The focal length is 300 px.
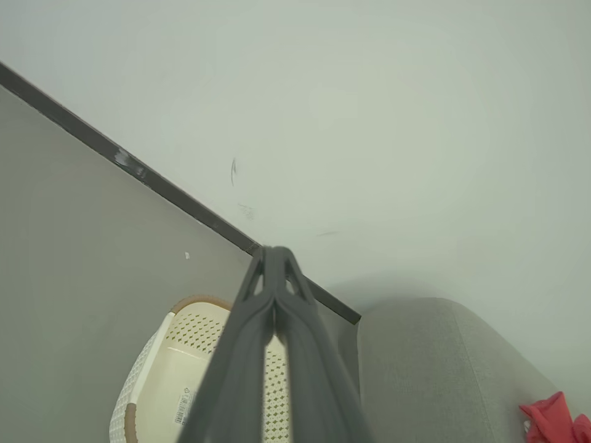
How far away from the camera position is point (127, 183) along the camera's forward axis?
0.621 m

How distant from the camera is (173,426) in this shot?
444 millimetres

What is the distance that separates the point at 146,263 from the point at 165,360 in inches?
7.12

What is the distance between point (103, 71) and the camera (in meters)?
0.508

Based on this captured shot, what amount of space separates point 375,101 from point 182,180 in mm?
423

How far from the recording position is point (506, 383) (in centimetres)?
52.8

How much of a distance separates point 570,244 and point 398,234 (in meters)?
0.361

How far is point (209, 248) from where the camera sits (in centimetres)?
68.7

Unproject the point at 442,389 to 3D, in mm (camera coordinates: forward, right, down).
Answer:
(522, 251, 286)

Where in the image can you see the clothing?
(567, 425)

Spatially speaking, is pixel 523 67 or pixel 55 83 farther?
pixel 55 83

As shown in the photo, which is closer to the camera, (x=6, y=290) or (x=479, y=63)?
(x=6, y=290)

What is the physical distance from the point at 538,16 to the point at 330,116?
1.045 ft

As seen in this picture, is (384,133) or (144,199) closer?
(384,133)

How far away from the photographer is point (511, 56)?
43.9 cm

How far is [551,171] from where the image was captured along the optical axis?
0.549 meters

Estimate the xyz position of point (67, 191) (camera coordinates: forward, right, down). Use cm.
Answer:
(52.1, -41.8, -5.4)

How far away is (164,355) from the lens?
1.615 ft
